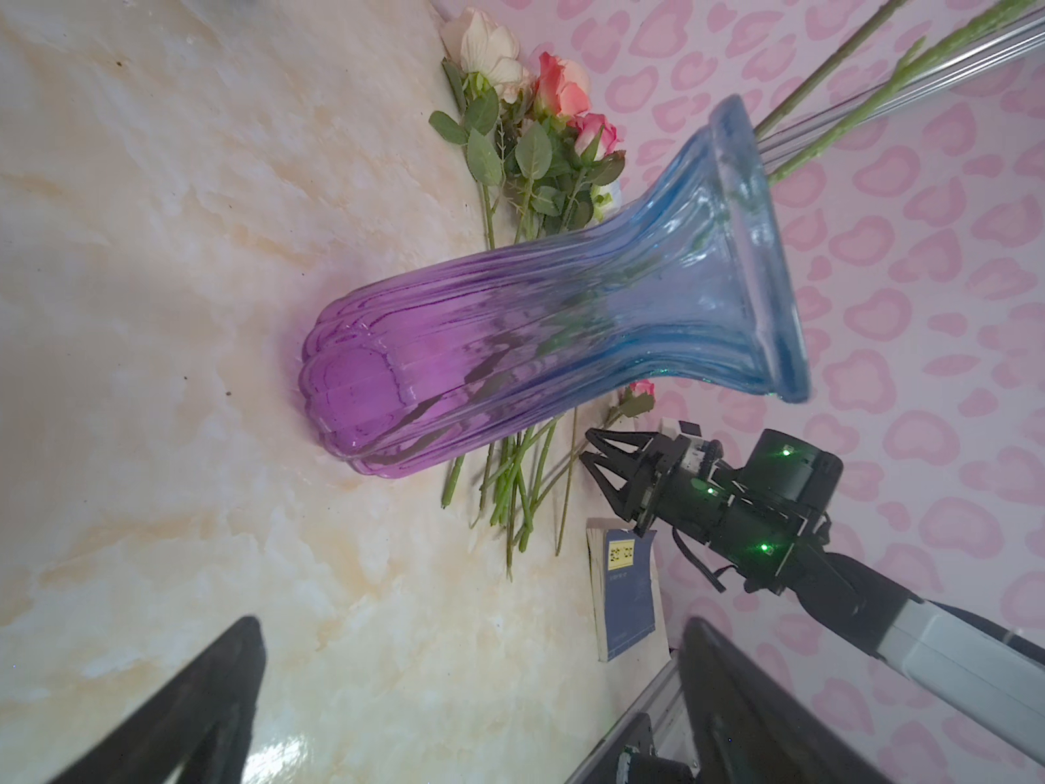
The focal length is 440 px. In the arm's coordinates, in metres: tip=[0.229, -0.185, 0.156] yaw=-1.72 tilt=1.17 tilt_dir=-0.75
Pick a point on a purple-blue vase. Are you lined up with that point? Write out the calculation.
Purple-blue vase: pixel (477, 344)
Going straight down, the gripper lands at: (162, 622)
Gap right in the picture ≈ 0.054 m
Gap up in the picture ≈ 0.101 m
Picture right, in the arm's axes = (cos(yaw), sin(yaw)) = (cos(-1.72), sin(-1.72)) = (-0.149, -0.989)
Picture up, in the arm's axes = (-sin(yaw), cos(yaw)) = (0.989, -0.149)
Move = gap right × picture right + gap up × picture up = 0.054 × (-0.149, -0.989) + 0.101 × (0.989, -0.149) = (0.092, -0.068) m
Goal = tip + move = (0.229, -0.185) + (0.092, -0.068) = (0.321, -0.253) m
Length of the move = √(0.092² + (-0.068)²) = 0.114 m
Lined up (within 0.02 m)? 0.114 ≥ 0.02, so no
